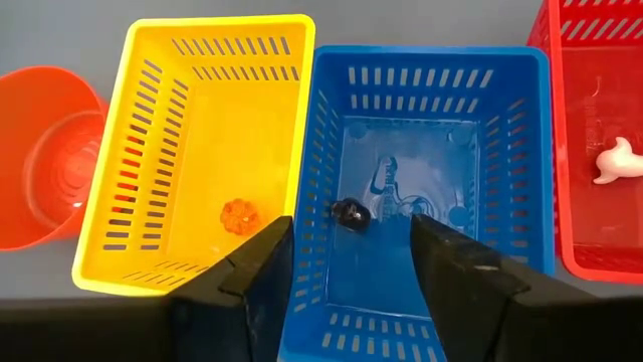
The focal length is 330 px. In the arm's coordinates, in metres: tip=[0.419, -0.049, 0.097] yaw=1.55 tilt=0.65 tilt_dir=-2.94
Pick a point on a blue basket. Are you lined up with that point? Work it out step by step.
Blue basket: pixel (427, 144)
Where the gripper would land if lowered straight down: (362, 253)
Gap right in the image ≈ 0.043 m
Gap up in the image ≈ 0.067 m
Image right, in the arm's axes = (cos(yaw), sin(yaw)) = (cos(1.55), sin(1.55)) = (0.021, 1.000)
Image up, in the arm's axes = (-sin(yaw), cos(yaw)) = (-1.000, 0.021)
Move = gap right * image right + gap up * image up = 0.043 * (0.021, 1.000) + 0.067 * (-1.000, 0.021) = (-0.066, 0.044) m
Target = tip + move = (0.419, -0.049) + (-0.066, 0.044) = (0.353, -0.005) m
Length of the move = sqrt((-0.066)^2 + 0.044^2) = 0.079 m
Lined up (within 0.02 m)? 0.079 >= 0.02, so no
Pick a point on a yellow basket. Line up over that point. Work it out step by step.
Yellow basket: pixel (202, 146)
Where the gripper would land if lowered straight down: (362, 253)
Gap right in the image ≈ -0.111 m
Gap up in the image ≈ 0.075 m
Image right, in the arm's axes = (cos(yaw), sin(yaw)) = (cos(1.55), sin(1.55)) = (0.021, 1.000)
Image up, in the arm's axes = (-sin(yaw), cos(yaw)) = (-1.000, 0.021)
Move = gap right * image right + gap up * image up = -0.111 * (0.021, 1.000) + 0.075 * (-1.000, 0.021) = (-0.077, -0.109) m
Target = tip + move = (0.419, -0.049) + (-0.077, -0.109) = (0.342, -0.158) m
Length of the move = sqrt((-0.077)^2 + (-0.109)^2) = 0.133 m
Lined up before the move (within 0.02 m)? 0.133 >= 0.02, so no
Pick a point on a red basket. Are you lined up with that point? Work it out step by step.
Red basket: pixel (588, 30)
Where the gripper would land if lowered straight down: (362, 253)
Gap right in the image ≈ 0.134 m
Gap up in the image ≈ 0.125 m
Image right, in the arm's axes = (cos(yaw), sin(yaw)) = (cos(1.55), sin(1.55)) = (0.021, 1.000)
Image up, in the arm's axes = (-sin(yaw), cos(yaw)) = (-1.000, 0.021)
Move = gap right * image right + gap up * image up = 0.134 * (0.021, 1.000) + 0.125 * (-1.000, 0.021) = (-0.122, 0.137) m
Target = tip + move = (0.419, -0.049) + (-0.122, 0.137) = (0.297, 0.088) m
Length of the move = sqrt((-0.122)^2 + 0.137^2) = 0.183 m
Lined up (within 0.02 m)? 0.183 >= 0.02, so no
